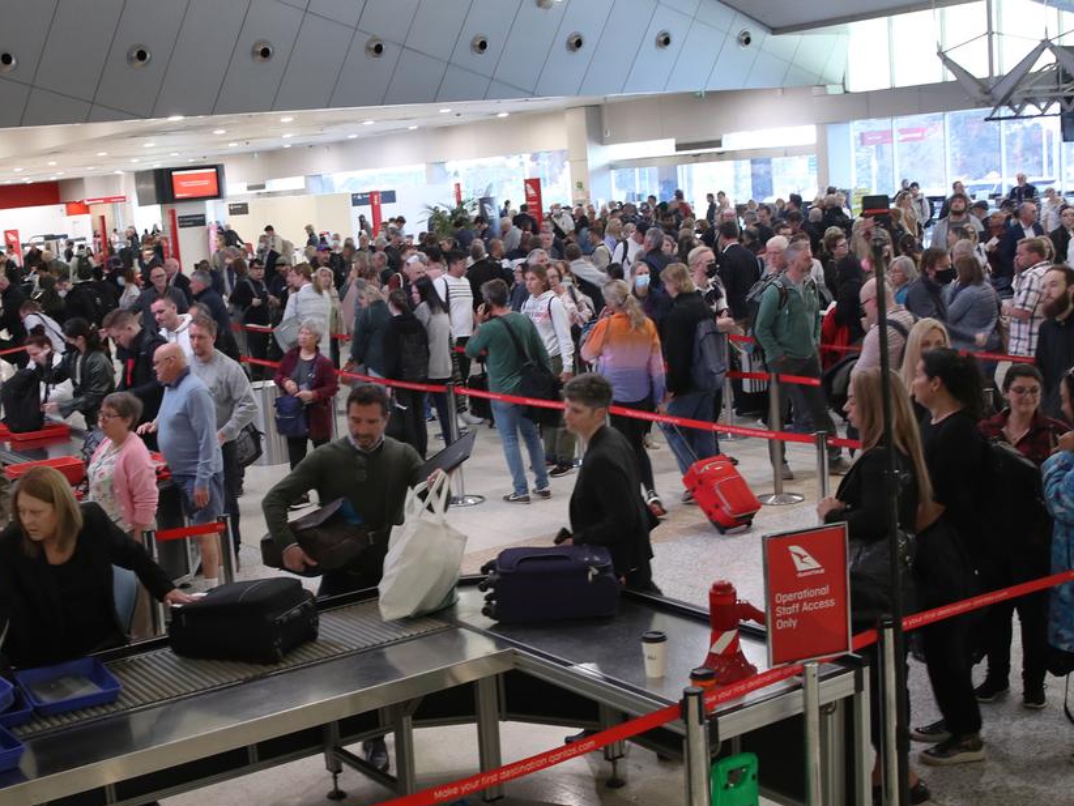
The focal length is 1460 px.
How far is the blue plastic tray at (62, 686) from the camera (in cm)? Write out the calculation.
Edges: (22, 696), (116, 677)
Physical span ≈ 30.4 cm
Apparent span = sqrt((116 - 22)^2 + (696 - 677)^2) = 96 px
Depth = focal length * physical span / apparent span = 1460 * 30.4 / 96 = 462.3 cm
